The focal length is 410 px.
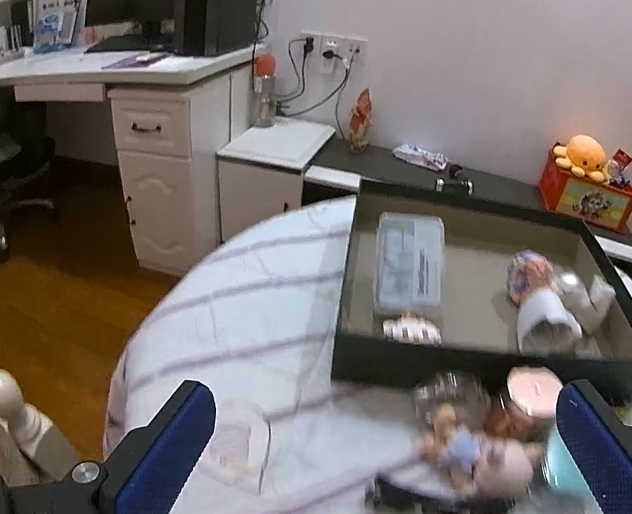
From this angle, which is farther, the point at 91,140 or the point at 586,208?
the point at 91,140

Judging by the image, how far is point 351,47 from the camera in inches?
52.30

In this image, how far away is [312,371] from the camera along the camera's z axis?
303 mm

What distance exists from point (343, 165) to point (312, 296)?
102.3 cm

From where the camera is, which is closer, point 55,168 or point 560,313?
point 560,313

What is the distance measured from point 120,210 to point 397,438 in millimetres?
1805

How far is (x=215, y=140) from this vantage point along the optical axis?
126.4cm

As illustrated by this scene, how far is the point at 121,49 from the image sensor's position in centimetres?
130.1

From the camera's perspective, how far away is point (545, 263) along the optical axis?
34.3 cm

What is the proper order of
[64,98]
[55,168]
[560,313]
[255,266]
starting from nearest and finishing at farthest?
[560,313]
[255,266]
[64,98]
[55,168]

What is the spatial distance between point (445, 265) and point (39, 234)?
1815 millimetres

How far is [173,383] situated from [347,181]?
3.398ft

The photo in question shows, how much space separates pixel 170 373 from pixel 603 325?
405 millimetres

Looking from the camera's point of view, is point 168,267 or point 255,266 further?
point 168,267

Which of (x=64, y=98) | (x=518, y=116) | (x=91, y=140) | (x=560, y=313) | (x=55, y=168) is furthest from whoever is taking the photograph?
(x=55, y=168)

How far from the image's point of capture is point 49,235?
61.60 inches

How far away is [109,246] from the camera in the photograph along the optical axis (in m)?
1.536

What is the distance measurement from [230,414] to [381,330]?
0.145m

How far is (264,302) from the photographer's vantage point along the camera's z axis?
1.171 ft

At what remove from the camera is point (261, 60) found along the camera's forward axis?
1.327 meters

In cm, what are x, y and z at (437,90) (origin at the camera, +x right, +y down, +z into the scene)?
(41.2, -59.1, 132.7)

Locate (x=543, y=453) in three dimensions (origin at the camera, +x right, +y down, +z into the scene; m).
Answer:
(0.144, 0.130, 0.218)

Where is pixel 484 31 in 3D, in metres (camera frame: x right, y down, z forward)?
(0.535, -0.769, 1.158)
